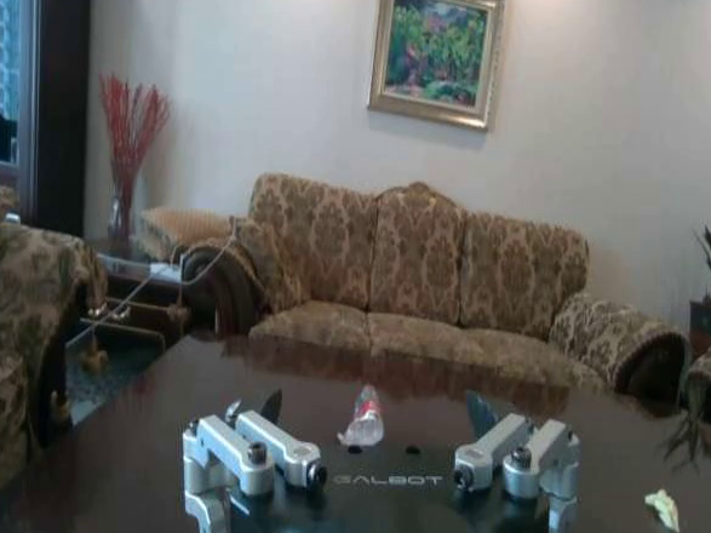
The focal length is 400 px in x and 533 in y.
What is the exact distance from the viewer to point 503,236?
238.3cm

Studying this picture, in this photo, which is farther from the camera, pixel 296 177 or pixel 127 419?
pixel 296 177

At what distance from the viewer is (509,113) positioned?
2.638 metres

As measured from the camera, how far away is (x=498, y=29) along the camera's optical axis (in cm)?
256.4

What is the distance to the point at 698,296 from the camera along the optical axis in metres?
2.738

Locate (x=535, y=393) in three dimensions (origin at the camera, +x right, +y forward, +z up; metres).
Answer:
(0.603, 1.307, -0.317)

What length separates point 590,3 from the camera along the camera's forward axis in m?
2.585

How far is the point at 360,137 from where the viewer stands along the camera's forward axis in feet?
8.651

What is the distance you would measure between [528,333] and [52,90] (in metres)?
2.985

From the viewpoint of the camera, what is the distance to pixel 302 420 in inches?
34.01

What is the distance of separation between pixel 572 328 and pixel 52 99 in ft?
10.260

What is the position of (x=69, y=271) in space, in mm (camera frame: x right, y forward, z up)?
(-906, 1237, -13)

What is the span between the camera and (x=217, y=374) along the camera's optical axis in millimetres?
1025

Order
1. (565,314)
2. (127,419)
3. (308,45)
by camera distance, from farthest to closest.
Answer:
1. (308,45)
2. (565,314)
3. (127,419)

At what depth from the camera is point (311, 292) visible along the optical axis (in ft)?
7.533

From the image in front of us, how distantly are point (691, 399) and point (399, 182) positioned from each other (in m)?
1.746

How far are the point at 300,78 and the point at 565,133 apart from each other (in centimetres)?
179.5

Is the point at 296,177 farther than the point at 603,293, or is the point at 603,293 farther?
the point at 603,293

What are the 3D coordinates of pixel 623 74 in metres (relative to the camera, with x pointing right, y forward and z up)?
(1.792, 2.622, 0.964)

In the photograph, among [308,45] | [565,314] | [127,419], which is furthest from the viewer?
[308,45]

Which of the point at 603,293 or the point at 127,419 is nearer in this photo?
the point at 127,419

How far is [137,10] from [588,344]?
3089 mm

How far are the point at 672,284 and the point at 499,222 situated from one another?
1398 mm
